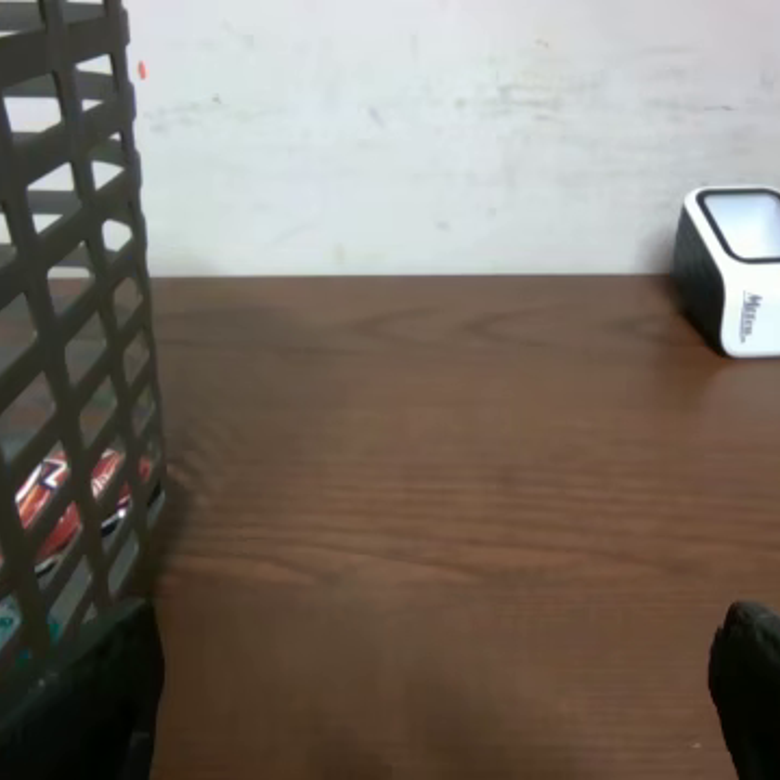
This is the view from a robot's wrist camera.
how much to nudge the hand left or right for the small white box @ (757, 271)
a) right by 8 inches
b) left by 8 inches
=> a
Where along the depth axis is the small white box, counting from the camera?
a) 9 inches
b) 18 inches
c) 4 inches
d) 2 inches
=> b
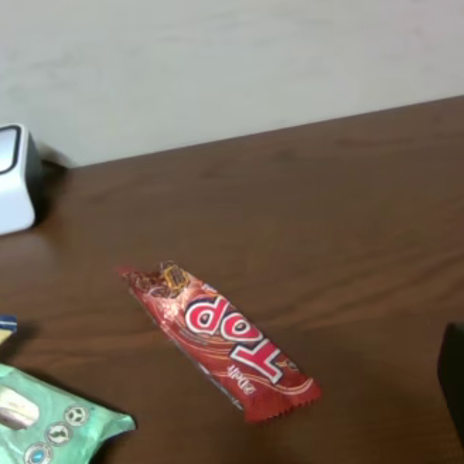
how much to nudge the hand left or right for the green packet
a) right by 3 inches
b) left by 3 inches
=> b
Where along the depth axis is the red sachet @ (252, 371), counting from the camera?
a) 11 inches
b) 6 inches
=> a
